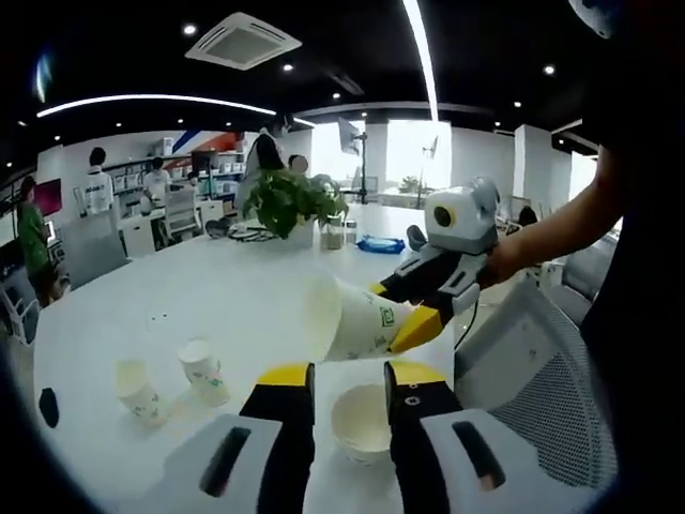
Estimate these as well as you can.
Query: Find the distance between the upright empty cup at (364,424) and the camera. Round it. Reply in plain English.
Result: It's roughly 15 centimetres from the lens.
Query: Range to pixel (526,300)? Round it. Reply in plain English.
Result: 25 centimetres, roughly.
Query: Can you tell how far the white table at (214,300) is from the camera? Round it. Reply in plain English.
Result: Its depth is about 49 centimetres.
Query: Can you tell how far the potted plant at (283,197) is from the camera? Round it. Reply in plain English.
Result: That's 73 centimetres.
